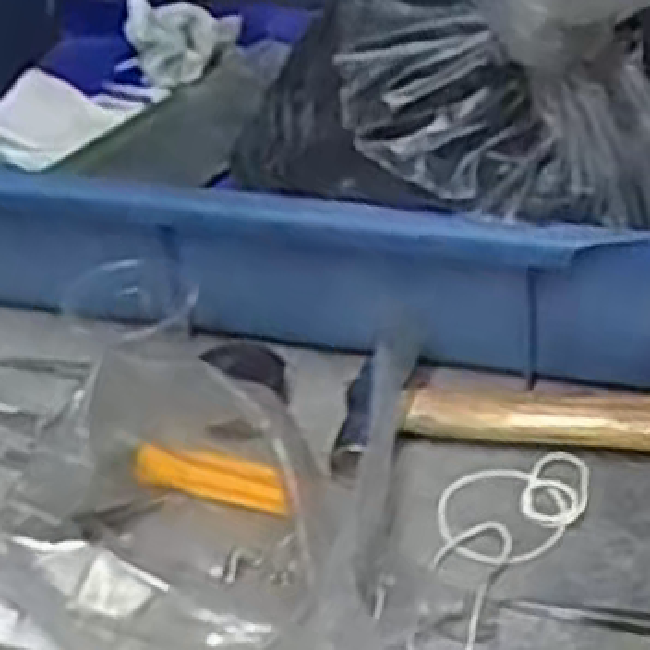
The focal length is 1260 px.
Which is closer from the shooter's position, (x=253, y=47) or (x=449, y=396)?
(x=449, y=396)

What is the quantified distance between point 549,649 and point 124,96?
0.476 m

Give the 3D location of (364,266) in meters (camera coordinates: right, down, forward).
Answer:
(0.015, -0.023, 0.487)

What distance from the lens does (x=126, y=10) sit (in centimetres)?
75.6

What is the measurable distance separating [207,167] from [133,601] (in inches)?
12.15

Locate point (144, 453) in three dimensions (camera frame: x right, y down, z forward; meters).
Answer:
(-0.066, 0.047, 0.459)

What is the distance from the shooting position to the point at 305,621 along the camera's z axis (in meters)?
0.366

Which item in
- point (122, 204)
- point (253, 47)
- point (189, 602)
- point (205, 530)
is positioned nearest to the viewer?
point (189, 602)

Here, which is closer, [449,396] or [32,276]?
[449,396]

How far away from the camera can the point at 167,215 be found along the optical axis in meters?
0.495

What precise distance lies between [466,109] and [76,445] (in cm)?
18.6

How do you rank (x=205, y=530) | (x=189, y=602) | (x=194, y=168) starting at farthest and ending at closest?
(x=194, y=168) → (x=205, y=530) → (x=189, y=602)

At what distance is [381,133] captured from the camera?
46.4 cm

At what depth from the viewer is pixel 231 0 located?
75.4 cm

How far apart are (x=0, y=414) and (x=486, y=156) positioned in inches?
8.75

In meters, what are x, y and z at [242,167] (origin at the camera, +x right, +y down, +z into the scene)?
(-0.037, -0.072, 0.574)

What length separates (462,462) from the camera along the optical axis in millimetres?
475

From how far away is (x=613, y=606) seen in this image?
406 millimetres

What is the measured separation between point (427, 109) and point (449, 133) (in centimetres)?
1.2

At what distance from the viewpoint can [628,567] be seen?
1.381 ft

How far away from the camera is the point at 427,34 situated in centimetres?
47.6

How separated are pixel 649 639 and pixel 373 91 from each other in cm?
21.4

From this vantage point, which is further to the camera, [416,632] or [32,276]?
[32,276]
